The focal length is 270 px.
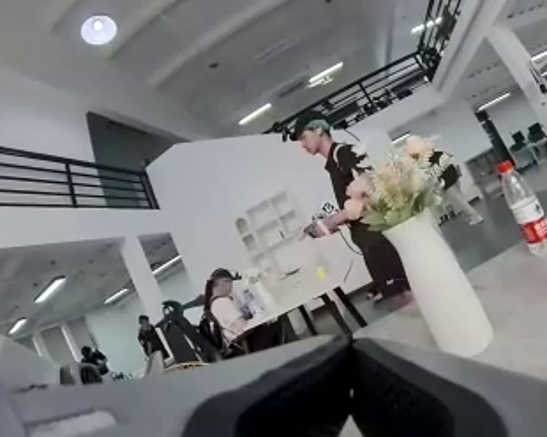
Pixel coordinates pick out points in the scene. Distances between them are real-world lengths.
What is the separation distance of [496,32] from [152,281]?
597.8cm

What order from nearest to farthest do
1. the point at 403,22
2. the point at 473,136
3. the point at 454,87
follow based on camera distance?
the point at 454,87, the point at 473,136, the point at 403,22

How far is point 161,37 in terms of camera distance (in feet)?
17.507

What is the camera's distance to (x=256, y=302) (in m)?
1.734

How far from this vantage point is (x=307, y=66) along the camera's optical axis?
296.91 inches

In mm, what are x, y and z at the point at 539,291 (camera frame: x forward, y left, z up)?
(310, -449, -138)

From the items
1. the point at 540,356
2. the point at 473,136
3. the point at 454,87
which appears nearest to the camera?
the point at 540,356

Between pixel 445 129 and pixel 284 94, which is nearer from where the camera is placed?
pixel 445 129

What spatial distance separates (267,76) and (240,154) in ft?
15.047

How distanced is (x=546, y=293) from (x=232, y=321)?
7.443 ft

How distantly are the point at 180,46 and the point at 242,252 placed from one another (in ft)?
16.558

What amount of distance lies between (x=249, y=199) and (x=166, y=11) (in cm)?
446.6

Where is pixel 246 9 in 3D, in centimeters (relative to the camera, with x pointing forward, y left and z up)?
(532.1, 87.5, 472.8)

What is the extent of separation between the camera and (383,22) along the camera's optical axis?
5580 mm

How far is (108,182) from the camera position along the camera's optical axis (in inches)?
186.63

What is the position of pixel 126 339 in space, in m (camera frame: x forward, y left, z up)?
(8.067, 4.777, -3.736)

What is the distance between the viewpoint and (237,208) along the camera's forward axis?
4303 mm

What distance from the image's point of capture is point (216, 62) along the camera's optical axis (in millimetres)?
6513

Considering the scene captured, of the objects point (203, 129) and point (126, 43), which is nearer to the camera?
point (126, 43)

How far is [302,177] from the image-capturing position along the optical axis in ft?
12.713

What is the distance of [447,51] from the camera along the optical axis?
132.30 inches

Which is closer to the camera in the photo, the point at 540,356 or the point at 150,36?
the point at 540,356

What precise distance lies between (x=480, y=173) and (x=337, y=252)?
14.361 feet
